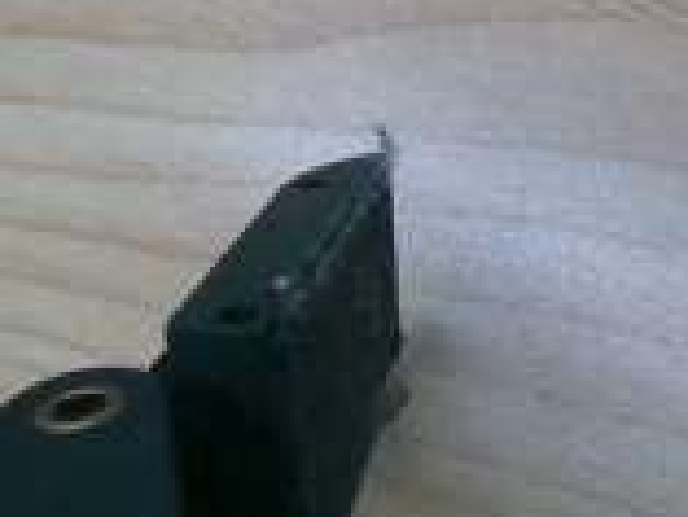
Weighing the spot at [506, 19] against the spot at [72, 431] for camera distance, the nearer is the spot at [72, 431].
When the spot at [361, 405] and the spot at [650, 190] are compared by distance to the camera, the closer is the spot at [361, 405].
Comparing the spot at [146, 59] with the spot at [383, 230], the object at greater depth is the spot at [146, 59].
